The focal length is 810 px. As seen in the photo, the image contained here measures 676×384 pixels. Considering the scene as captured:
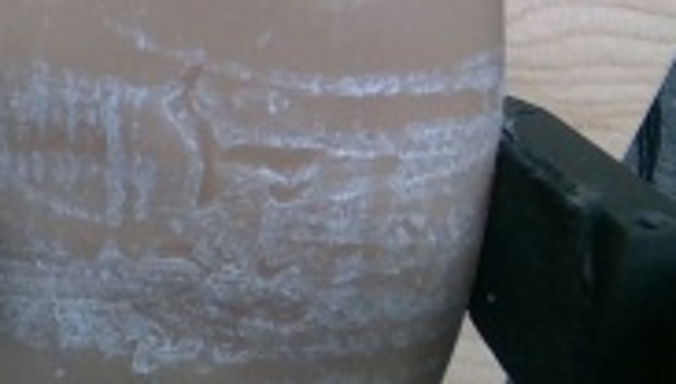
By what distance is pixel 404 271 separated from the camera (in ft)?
0.269

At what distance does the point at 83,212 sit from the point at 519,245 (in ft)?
0.146

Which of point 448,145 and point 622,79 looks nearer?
point 448,145

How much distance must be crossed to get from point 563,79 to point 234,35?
128mm

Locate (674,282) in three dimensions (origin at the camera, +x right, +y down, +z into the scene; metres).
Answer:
(0.028, 0.007, 0.078)

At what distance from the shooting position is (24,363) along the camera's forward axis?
78 millimetres

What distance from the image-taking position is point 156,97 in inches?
2.69

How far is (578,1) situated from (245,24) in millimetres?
126

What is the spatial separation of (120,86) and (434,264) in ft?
0.119

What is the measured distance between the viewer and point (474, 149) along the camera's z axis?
0.084m

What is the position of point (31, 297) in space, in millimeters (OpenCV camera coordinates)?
(-30, 11, 76)

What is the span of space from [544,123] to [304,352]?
0.038m

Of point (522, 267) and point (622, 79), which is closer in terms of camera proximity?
point (522, 267)

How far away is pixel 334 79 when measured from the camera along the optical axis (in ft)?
0.236

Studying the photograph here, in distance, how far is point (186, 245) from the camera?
2.88 inches

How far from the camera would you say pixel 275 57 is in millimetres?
69

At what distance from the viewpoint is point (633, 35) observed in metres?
0.183

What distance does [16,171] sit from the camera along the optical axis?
0.238 ft

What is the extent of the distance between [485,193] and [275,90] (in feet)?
0.096

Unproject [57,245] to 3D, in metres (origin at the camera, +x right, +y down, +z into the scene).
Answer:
(-0.026, 0.005, 0.074)
